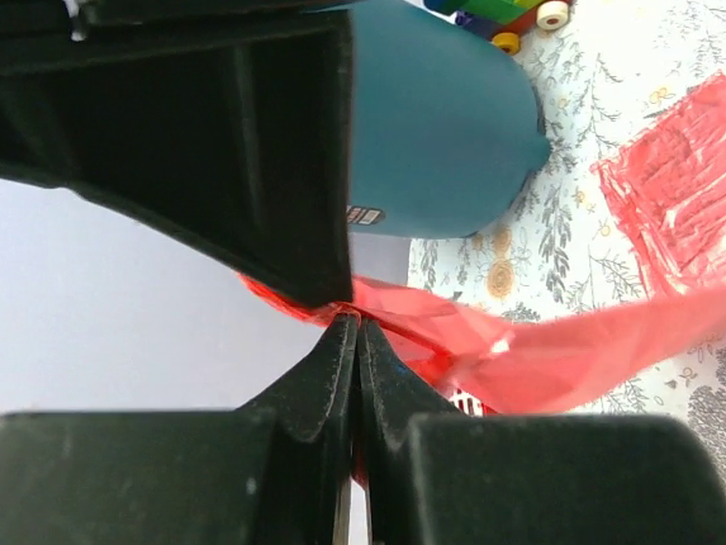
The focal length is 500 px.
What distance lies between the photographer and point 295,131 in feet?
0.379

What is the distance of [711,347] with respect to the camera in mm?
321

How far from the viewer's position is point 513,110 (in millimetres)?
439

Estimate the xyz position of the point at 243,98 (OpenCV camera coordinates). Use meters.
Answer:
(-0.025, -0.036, 0.102)

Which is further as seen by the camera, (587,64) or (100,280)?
(100,280)

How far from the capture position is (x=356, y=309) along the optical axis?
0.145 meters

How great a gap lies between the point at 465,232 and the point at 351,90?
41.3cm

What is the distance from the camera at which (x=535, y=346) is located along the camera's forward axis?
19.8cm

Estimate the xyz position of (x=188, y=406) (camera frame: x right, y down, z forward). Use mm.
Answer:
(-199, 152, 564)

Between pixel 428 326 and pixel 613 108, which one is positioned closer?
pixel 428 326

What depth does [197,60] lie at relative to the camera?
0.099m

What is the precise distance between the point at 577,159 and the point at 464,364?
33.5 centimetres

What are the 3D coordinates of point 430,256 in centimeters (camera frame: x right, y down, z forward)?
(8.5, -2.0, 62.9)

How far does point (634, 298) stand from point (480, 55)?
0.241 metres

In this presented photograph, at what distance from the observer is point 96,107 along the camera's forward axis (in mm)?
93

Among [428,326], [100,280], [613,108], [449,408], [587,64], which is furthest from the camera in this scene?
[100,280]

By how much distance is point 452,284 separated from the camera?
1.895ft

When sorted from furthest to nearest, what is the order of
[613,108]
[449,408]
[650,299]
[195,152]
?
1. [613,108]
2. [650,299]
3. [195,152]
4. [449,408]

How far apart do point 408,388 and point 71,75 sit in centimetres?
8.2

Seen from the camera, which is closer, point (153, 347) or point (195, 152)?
point (195, 152)

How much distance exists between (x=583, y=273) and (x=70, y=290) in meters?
0.506

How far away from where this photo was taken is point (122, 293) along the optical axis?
1.776ft

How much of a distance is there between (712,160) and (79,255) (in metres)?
0.576
